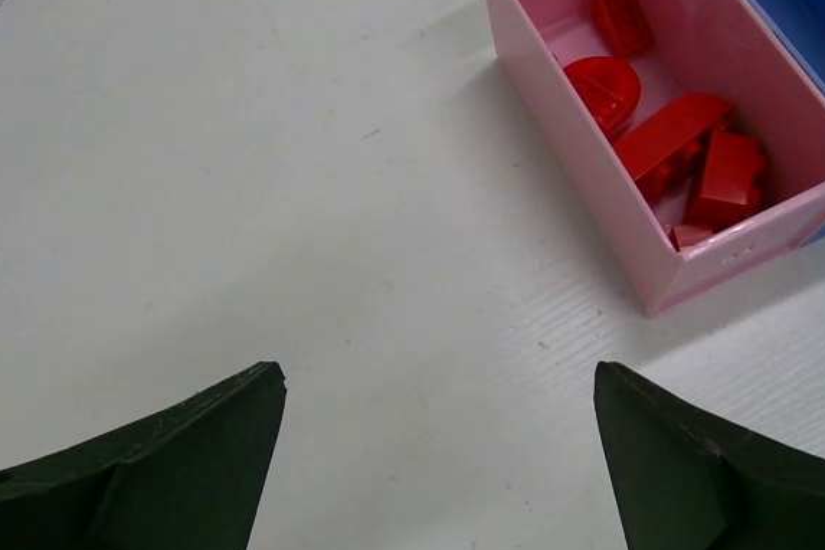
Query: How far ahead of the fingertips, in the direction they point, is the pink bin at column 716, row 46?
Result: roughly 14.9 cm
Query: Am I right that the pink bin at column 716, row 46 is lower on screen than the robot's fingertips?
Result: no
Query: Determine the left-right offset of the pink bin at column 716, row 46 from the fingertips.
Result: right: 11.4 cm
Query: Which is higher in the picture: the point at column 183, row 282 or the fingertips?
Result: the point at column 183, row 282
